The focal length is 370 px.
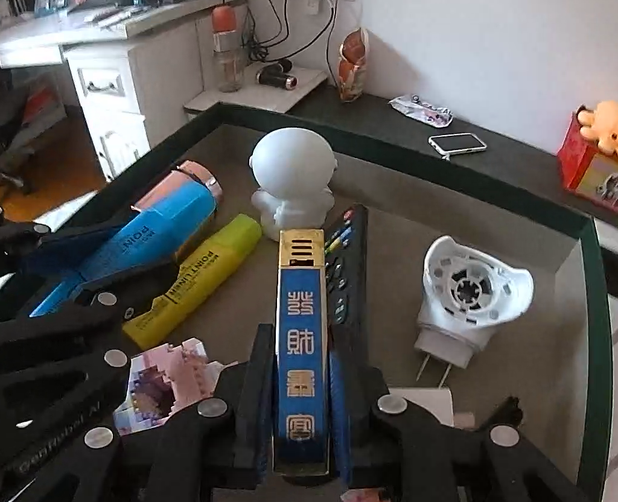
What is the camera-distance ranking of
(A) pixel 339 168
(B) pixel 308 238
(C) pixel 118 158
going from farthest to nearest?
(C) pixel 118 158 > (A) pixel 339 168 > (B) pixel 308 238

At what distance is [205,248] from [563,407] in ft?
0.708

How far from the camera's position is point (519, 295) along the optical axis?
0.500ft

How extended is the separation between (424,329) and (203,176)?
0.153 m

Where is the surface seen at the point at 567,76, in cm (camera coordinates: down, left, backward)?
(-49.7, -75.2, -79.7)

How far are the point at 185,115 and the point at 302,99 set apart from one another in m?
0.355

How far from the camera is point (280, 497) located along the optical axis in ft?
0.443

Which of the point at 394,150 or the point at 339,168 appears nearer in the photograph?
the point at 394,150

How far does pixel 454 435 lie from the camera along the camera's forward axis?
2.77 inches

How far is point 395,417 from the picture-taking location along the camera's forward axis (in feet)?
0.237

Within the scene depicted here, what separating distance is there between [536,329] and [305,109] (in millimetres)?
954

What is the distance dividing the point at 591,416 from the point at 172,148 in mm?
279

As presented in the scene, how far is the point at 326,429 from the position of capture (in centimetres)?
8.6

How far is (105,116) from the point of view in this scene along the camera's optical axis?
91.0 cm

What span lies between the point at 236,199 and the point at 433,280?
0.497 feet

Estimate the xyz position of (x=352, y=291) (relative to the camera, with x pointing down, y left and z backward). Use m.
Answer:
(0.020, -0.021, -0.180)

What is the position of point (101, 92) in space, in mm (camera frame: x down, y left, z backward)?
(-437, 569, -844)

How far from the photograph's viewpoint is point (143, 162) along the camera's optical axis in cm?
21.0

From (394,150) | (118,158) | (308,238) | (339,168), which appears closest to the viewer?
(308,238)

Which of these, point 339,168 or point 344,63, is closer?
point 339,168

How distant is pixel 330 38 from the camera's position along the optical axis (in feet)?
3.427

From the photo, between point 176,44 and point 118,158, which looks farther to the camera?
point 118,158

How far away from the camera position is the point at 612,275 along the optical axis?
0.766m
